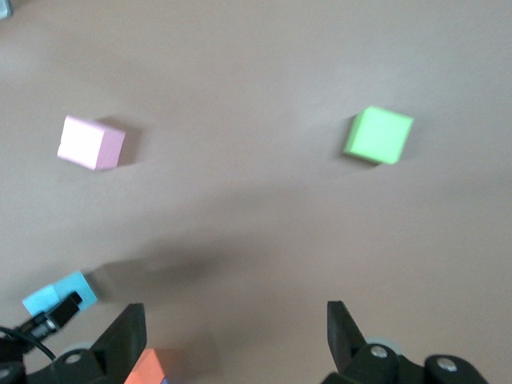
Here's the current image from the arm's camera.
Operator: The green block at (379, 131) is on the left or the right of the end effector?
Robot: Right.
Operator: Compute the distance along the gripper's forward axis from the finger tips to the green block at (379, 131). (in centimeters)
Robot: 26 centimeters.
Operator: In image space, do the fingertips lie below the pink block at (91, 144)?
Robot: Yes.
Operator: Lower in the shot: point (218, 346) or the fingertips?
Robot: Point (218, 346).
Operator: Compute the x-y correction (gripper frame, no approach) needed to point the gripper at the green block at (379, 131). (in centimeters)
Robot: Right by 17 centimeters; up by 11 centimeters.
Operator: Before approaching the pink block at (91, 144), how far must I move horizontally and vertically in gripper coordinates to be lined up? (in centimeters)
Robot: Left by 23 centimeters; up by 10 centimeters.
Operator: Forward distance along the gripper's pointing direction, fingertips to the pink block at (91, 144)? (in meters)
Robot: 0.29 meters.
